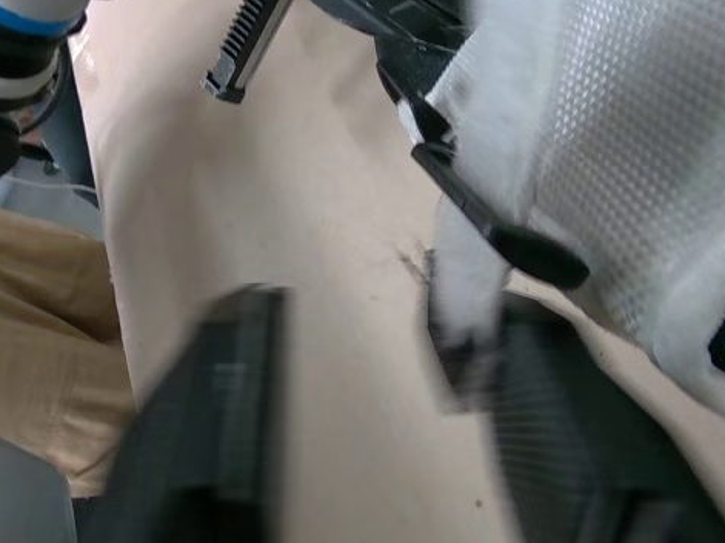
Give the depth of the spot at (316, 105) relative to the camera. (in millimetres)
approx. 205 mm
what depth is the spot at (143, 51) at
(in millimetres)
approx. 322 mm
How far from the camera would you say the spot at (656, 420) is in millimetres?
approx. 70 mm
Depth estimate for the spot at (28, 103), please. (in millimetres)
approx. 269 mm
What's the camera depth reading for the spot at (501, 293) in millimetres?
approx. 79 mm
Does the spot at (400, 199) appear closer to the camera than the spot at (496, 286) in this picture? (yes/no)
no
